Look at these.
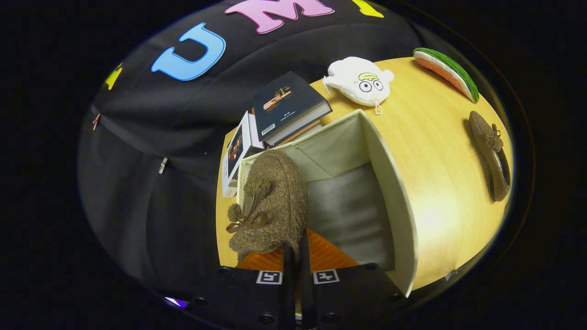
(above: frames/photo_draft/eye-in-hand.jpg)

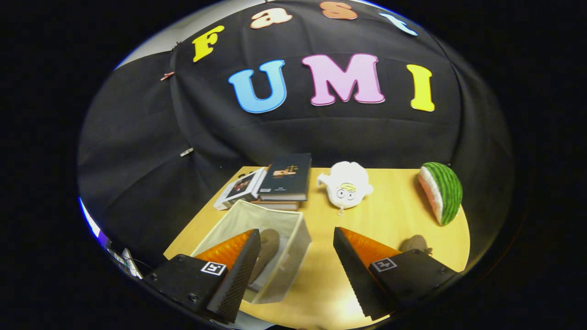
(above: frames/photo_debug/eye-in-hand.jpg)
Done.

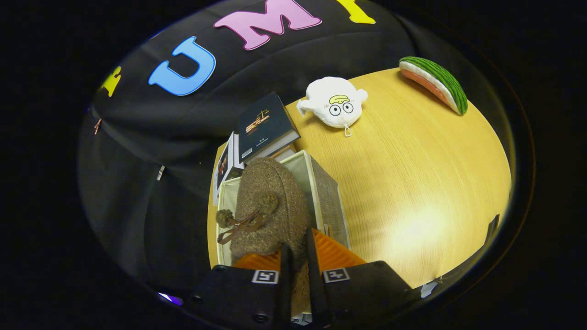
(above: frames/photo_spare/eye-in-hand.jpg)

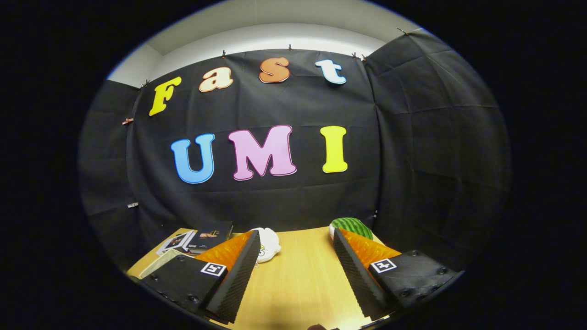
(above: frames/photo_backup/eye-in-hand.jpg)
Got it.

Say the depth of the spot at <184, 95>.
The spot at <184, 95> appears at a camera distance of 65.0 centimeters.

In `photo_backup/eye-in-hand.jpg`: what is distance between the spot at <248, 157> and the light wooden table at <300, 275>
The distance from the spot at <248, 157> to the light wooden table at <300, 275> is 68.5 centimeters.

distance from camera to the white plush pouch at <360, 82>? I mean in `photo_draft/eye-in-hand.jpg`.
Measured from the camera, the white plush pouch at <360, 82> is 26.8 centimeters away.

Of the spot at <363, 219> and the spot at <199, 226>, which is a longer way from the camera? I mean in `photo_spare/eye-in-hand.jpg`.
Checking the spot at <363, 219> against the spot at <199, 226>, the farther from the camera turns out to be the spot at <199, 226>.

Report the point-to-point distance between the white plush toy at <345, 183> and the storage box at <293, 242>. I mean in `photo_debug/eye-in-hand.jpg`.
The segment joining the white plush toy at <345, 183> and the storage box at <293, 242> has a length of 28.6 centimeters.

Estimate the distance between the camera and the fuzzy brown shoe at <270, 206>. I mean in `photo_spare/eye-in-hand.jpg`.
The estimated depth of the fuzzy brown shoe at <270, 206> from the camera is 13.1 centimeters.

